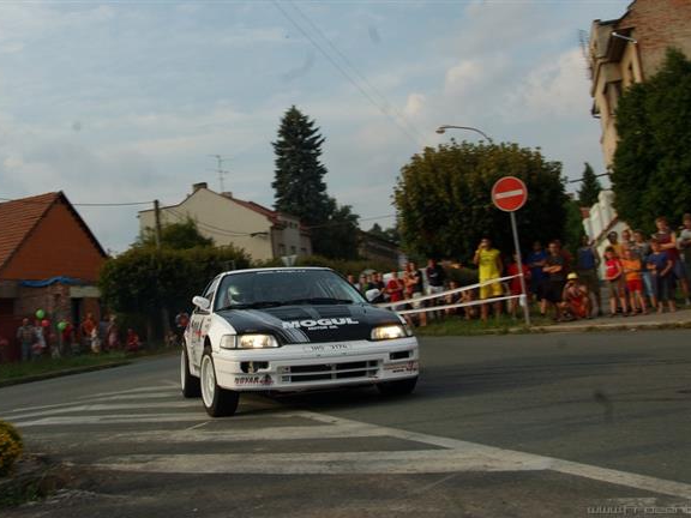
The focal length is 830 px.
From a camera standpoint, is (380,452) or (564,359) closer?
(380,452)

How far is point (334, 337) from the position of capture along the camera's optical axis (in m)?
7.90

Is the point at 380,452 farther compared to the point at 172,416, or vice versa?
the point at 172,416

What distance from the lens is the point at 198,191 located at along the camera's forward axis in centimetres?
7723

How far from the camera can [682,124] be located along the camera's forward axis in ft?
83.7

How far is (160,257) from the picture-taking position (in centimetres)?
3951

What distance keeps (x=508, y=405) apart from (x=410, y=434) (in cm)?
138

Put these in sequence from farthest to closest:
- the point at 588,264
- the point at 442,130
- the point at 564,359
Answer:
the point at 442,130
the point at 588,264
the point at 564,359

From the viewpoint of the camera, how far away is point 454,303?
2028cm

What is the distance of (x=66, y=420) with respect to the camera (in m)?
9.54

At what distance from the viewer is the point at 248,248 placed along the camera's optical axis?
74982 mm

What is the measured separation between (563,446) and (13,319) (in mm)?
27903

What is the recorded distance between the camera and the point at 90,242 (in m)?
45.4

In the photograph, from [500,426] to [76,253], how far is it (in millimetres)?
39886

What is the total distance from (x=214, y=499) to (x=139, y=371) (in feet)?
44.1

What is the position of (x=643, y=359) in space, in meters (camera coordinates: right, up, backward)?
(3.59, -1.20, -9.90)

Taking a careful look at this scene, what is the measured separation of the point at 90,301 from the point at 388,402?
34068 mm

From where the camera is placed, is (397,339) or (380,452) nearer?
(380,452)

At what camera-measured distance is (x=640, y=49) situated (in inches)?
1145

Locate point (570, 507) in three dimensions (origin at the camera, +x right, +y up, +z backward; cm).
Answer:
(116, -129, -426)

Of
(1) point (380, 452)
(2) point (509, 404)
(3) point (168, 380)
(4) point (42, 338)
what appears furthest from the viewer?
(4) point (42, 338)

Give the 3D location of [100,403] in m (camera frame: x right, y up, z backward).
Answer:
(-3.27, -1.93, -11.07)

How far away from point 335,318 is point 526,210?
15.3m
